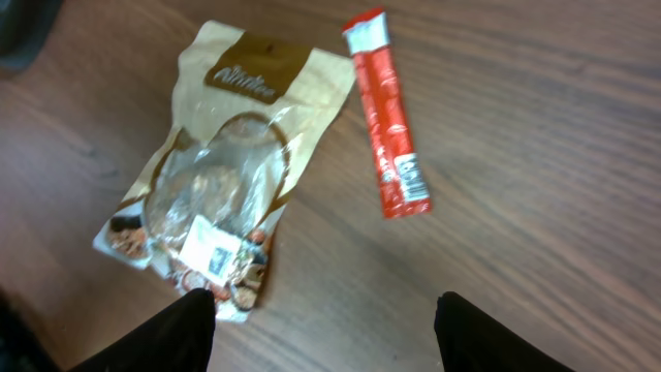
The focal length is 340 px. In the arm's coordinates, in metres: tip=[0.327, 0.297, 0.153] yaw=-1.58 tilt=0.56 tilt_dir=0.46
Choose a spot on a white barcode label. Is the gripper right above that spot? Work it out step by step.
White barcode label: at (414, 187)
Spot straight below the gripper: (387, 245)
Gap right in the picture ≈ 0.020 m
Gap up in the picture ≈ 0.041 m
Picture right, in the arm's axes = (cos(yaw), sin(yaw)) = (cos(-1.58), sin(-1.58)) = (-0.009, -1.000)
Picture up, in the arm's axes = (-sin(yaw), cos(yaw)) = (1.000, -0.009)
Move = gap right × picture right + gap up × picture up = 0.020 × (-0.009, -1.000) + 0.041 × (1.000, -0.009) = (0.041, -0.020) m
Target = tip + move = (0.327, 0.297) + (0.041, -0.020) = (0.368, 0.277) m
Distance to move = √(0.041² + (-0.020)²) = 0.046 m
Lined up (within 0.02 m)? 0.046 ≥ 0.02, so no
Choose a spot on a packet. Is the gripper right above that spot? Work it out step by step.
Packet: at (262, 88)
Spot straight below the gripper: (387, 245)
Gap right in the picture ≈ -0.093 m
Gap up in the picture ≈ 0.119 m
Picture right, in the arm's axes = (cos(yaw), sin(yaw)) = (cos(-1.58), sin(-1.58)) = (-0.009, -1.000)
Picture up, in the arm's axes = (-sin(yaw), cos(yaw)) = (1.000, -0.009)
Move = gap right × picture right + gap up × picture up = -0.093 × (-0.009, -1.000) + 0.119 × (1.000, -0.009) = (0.120, 0.092) m
Target = tip + move = (0.327, 0.297) + (0.120, 0.092) = (0.447, 0.389) m
Distance to move = √(0.120² + 0.092²) = 0.151 m
Lined up (within 0.02 m)? 0.151 ≥ 0.02, so no
